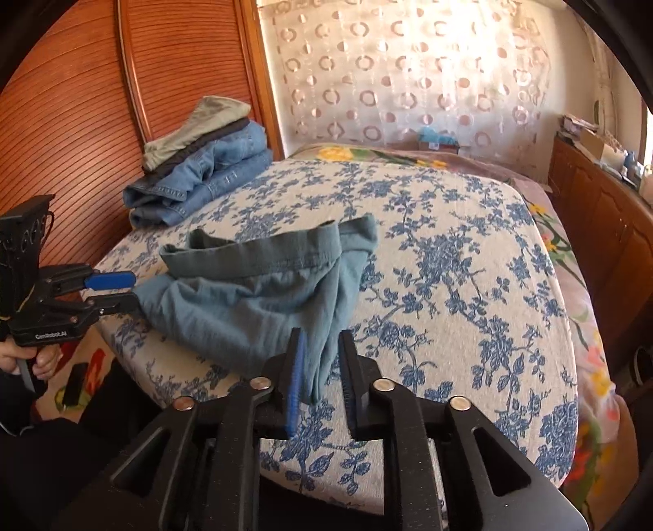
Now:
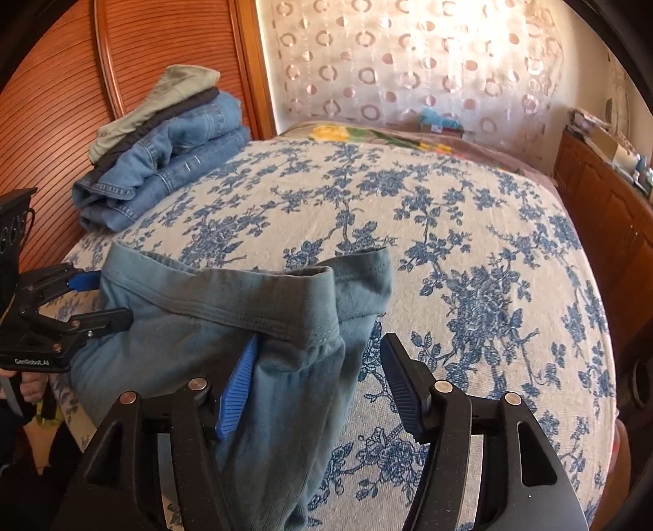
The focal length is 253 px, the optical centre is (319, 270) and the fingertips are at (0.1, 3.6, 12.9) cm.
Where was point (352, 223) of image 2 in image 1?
[354, 214]
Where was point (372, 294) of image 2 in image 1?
[365, 241]
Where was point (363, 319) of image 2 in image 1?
[359, 253]
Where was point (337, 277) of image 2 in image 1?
[346, 230]
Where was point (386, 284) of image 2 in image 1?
[374, 234]
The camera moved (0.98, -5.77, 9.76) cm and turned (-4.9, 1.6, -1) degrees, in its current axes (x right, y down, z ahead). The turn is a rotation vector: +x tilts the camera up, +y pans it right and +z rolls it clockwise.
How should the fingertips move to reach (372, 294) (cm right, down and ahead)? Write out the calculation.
Match in image 1: (365, 241)
Lens distortion: small
Corrected for the turn = (365, 241) rotated by (4.9, -1.6, 1) degrees = (359, 220)
Disparity in y = 220 - 294 = -74 px
Pixels from centre = 220 - 270 = -50 px
Depth = (focal length × move down - pixels from centre × move ahead) / disparity = (253 × (-5.77) - (-50) × 9.76) / (-74) = (-1459.81 - (-488)) / (-74) = -971.81 / (-74) = 13.1 cm
Right of the camera = (x - centre x) × depth / focal length = (372 - 319) × 13.1 / 253 = 2.7 cm
Down from the camera = (y - centre y) × depth / focal length = (294 - 270) × 13.1 / 253 = 1.2 cm
From the fingertips = (right, down, depth) - fingertips = (2.7, 1.2, 13.1) - (0.1, 3.6, 12.9) = (2.6, -2.4, 0.2) cm
Would closing now pinch that exact spot? no
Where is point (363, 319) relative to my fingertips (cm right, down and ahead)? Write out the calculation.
Match in image 1: (359, 253)
Lens distortion: small
Corrected for the turn = (359, 253) rotated by (4.9, -1.6, 1) degrees = (353, 232)
Disparity in y = 232 - 319 = -87 px
Pixels from centre = 232 - 270 = -38 px
Depth = (focal length × move down - pixels from centre × move ahead) / disparity = (253 × (-5.77) - (-38) × 9.76) / (-87) = (-1459.81 - (-370.88)) / (-87) = -1088.93 / (-87) = 12.5 cm
Right of the camera = (x - centre x) × depth / focal length = (363 - 319) × 12.5 / 253 = 2.2 cm
Down from the camera = (y - centre y) × depth / focal length = (319 - 270) × 12.5 / 253 = 2.4 cm
From the fingertips = (right, down, depth) - fingertips = (2.2, 2.4, 12.5) - (0.1, 3.6, 12.9) = (2.1, -1.2, -0.4) cm
Would closing now pinch that exact spot? maybe
